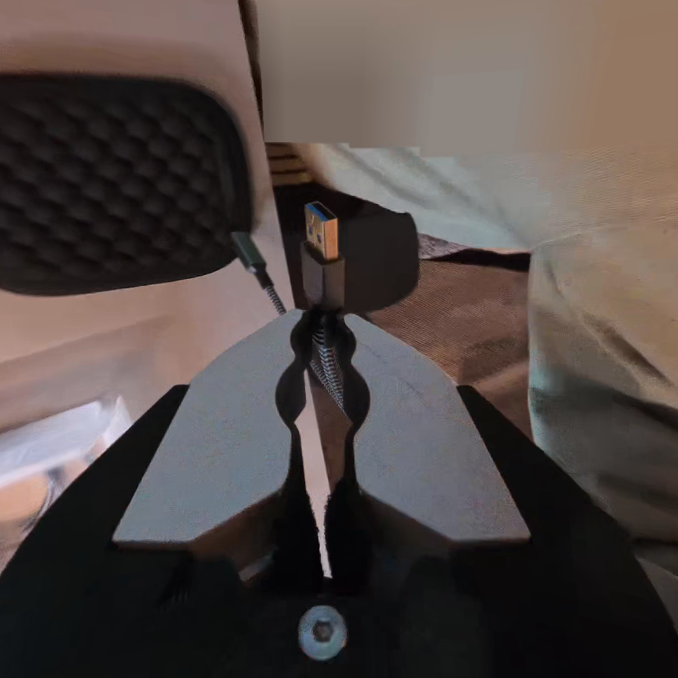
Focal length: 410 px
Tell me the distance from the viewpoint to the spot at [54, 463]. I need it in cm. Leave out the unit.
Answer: 20.7
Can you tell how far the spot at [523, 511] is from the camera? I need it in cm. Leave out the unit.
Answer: 6.8
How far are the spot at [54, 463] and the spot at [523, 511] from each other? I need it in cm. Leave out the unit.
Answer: 22.8
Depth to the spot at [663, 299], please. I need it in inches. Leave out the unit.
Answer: 9.1
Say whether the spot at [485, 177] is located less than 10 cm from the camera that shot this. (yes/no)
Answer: No
